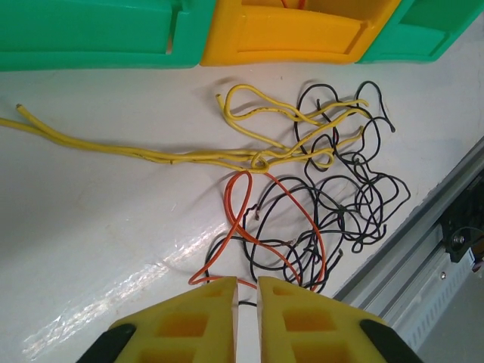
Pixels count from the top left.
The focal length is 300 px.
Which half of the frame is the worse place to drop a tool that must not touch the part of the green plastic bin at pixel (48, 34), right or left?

left

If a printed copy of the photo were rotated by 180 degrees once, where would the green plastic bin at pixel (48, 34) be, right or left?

right

